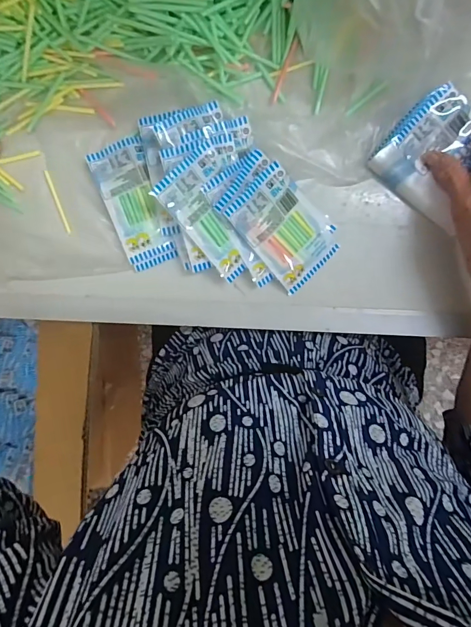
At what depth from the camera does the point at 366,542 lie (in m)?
0.214

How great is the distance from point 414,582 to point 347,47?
0.382 meters

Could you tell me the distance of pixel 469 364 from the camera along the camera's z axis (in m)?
0.370

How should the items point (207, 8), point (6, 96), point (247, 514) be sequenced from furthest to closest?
point (6, 96)
point (207, 8)
point (247, 514)

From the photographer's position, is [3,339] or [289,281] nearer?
[289,281]

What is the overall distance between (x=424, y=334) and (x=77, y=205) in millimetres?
354

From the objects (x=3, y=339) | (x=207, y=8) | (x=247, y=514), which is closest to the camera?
(x=247, y=514)

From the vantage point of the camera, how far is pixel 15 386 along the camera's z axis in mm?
714

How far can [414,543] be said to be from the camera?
231 millimetres

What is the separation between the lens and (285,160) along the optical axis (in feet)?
1.167

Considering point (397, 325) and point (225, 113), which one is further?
point (397, 325)

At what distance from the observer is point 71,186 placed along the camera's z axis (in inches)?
14.82

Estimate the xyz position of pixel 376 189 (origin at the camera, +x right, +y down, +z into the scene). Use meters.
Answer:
(0.131, -0.115, 0.371)

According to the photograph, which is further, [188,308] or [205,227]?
[188,308]

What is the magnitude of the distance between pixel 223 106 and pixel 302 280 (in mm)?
170

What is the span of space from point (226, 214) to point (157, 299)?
0.369ft

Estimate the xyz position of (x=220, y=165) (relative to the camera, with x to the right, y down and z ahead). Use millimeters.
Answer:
(-13, -126, 339)

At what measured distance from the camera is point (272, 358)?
41.5 cm

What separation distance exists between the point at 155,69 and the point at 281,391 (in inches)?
11.96

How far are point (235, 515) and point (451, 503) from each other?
0.501 feet

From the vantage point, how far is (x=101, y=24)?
1.136 feet

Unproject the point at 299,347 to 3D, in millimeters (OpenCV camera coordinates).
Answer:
(67, 36, 420)

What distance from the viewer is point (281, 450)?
0.944ft
